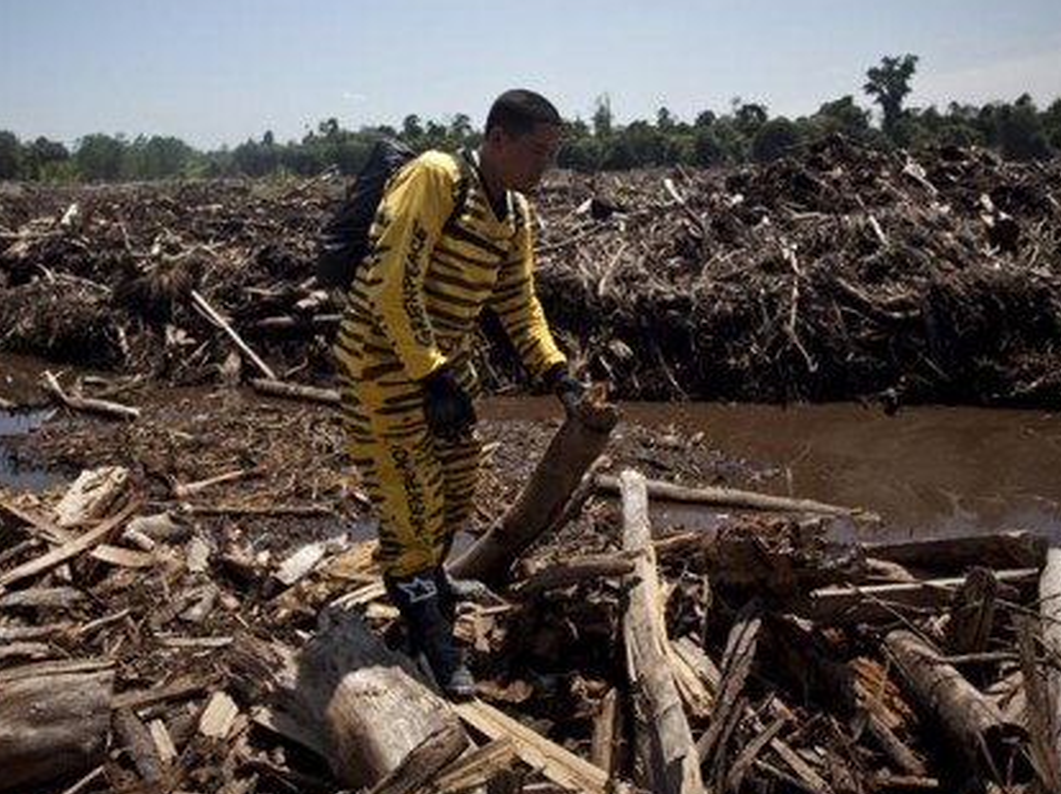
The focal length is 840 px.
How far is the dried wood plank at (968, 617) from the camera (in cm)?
334.8
